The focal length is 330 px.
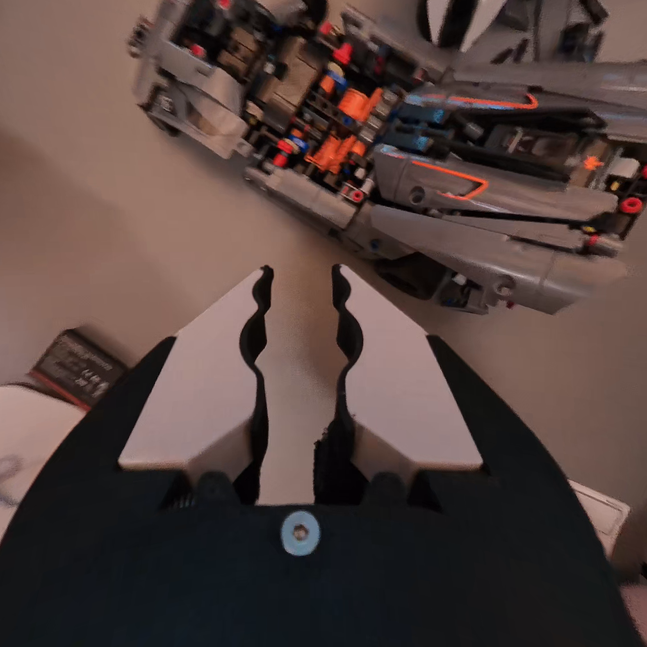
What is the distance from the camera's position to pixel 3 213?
213 mm

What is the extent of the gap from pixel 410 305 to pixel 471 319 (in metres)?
0.049

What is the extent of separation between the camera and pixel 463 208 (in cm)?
15.6

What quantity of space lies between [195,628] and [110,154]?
0.271 m

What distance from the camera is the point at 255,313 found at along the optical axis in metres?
0.101

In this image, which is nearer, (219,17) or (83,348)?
(219,17)

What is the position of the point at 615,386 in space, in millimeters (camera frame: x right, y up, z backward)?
(233, -48, -284)

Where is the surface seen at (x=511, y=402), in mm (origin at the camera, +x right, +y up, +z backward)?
(148, -60, -276)

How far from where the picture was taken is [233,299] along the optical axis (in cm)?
10.8

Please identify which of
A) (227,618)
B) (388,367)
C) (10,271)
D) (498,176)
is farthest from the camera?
(10,271)

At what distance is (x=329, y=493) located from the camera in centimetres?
26.6

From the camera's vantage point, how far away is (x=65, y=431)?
23.5 cm

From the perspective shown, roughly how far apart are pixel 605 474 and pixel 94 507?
0.368 meters

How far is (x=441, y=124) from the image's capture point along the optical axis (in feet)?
0.545

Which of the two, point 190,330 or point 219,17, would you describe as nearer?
point 190,330

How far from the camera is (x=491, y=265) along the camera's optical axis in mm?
147

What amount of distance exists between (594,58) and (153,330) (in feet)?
1.182

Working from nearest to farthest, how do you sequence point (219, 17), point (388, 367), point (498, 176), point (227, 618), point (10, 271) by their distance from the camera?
point (227, 618) < point (388, 367) < point (498, 176) < point (219, 17) < point (10, 271)

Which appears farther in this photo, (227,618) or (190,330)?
(190,330)

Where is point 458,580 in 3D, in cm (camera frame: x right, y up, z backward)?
(1.8, -3.4, -4.8)

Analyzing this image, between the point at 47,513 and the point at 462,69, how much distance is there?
0.246 m

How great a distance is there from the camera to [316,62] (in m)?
0.185

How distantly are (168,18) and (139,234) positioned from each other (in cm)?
13.0
